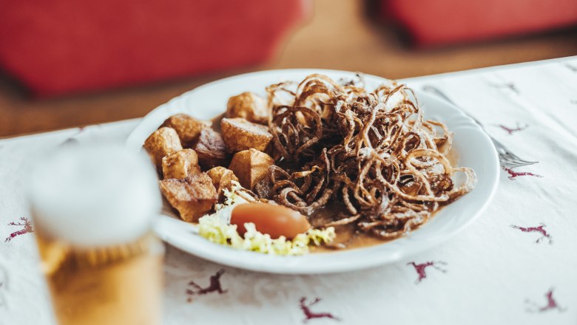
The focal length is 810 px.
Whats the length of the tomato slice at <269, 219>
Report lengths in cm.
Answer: 5.5 cm
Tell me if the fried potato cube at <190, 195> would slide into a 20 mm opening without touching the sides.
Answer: no
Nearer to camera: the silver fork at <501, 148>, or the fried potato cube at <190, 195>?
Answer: the fried potato cube
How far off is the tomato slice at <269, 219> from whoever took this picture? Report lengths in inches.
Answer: 22.1 in
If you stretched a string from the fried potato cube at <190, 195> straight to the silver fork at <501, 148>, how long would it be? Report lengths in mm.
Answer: 271 mm
